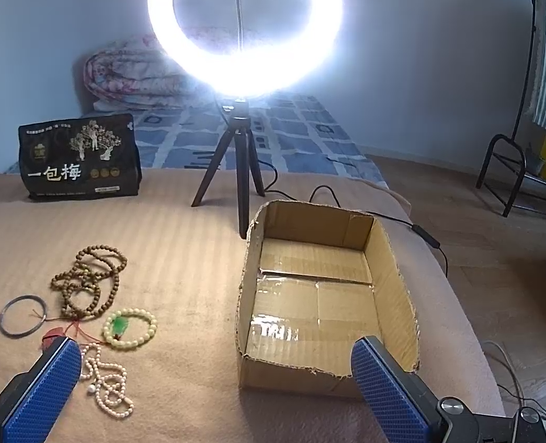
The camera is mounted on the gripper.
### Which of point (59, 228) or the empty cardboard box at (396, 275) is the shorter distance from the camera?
the empty cardboard box at (396, 275)

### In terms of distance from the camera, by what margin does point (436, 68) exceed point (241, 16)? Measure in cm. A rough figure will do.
120 centimetres

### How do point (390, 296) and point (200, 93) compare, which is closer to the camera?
point (390, 296)

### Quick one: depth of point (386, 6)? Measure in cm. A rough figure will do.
139 centimetres

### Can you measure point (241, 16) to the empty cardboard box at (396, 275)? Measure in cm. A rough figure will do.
38 centimetres

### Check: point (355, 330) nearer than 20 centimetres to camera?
no

